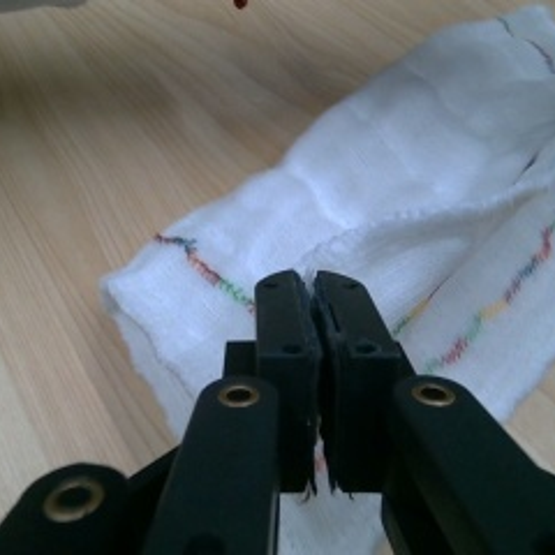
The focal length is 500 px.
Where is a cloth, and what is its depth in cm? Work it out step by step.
Location: (452, 190)
Edges: (342, 103), (539, 374)
Apparent span = sqrt((539 - 342)**2 + (374 - 103)**2) = 335 px
Real span ~ 14.2 cm
Distance from the camera = focal length * real span / apparent span = 500 * 14.2 / 335 = 21.2 cm
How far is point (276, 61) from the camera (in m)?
0.265
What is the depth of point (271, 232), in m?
0.195
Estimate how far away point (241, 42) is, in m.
0.271
